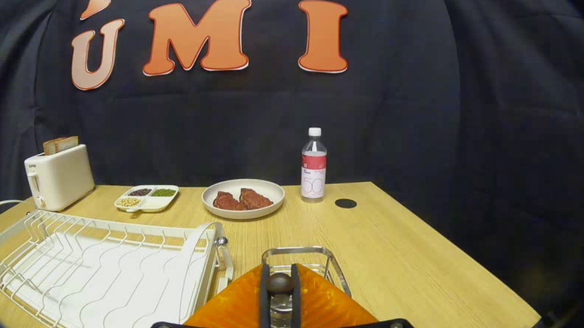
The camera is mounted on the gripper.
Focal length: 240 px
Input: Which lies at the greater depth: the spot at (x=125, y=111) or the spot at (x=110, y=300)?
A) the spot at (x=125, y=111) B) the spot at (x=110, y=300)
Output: A
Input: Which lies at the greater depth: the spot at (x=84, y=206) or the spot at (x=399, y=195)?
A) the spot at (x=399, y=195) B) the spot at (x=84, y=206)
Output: A
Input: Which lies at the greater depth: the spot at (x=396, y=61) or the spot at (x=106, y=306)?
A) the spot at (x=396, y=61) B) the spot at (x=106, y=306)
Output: A
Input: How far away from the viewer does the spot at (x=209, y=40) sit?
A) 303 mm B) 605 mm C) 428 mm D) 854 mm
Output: B
